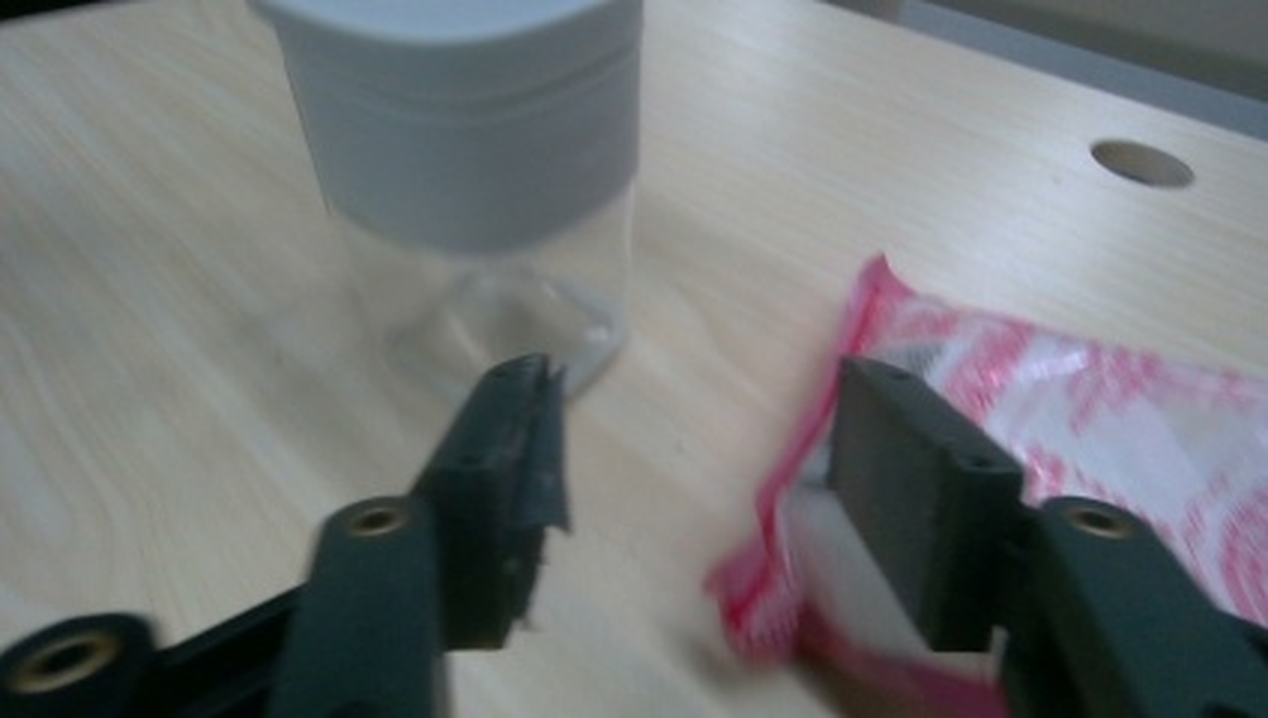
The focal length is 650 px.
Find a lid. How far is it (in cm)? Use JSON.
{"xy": [438, 49], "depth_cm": 12.0}
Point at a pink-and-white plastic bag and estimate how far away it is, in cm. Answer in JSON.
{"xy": [1134, 429], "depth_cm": 15.1}
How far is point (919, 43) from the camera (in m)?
0.449
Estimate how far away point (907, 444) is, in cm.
7.9
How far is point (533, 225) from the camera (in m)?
0.152
